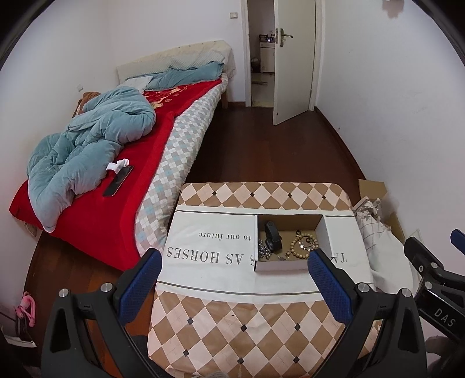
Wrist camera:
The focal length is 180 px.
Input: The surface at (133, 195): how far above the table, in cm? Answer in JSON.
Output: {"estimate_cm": 4.9}
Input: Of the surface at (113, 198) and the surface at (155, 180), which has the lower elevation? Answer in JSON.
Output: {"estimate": "surface at (155, 180)"}
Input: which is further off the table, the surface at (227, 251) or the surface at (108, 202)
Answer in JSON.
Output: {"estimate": "surface at (108, 202)"}
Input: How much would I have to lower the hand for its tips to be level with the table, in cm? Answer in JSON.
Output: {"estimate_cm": 30.5}
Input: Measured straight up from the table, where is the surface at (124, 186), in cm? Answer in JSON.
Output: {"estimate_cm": 5.0}
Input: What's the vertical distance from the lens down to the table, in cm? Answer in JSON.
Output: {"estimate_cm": 42.7}
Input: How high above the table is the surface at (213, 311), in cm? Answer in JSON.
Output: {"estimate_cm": 0.0}
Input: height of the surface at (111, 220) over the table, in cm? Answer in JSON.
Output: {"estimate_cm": 3.8}
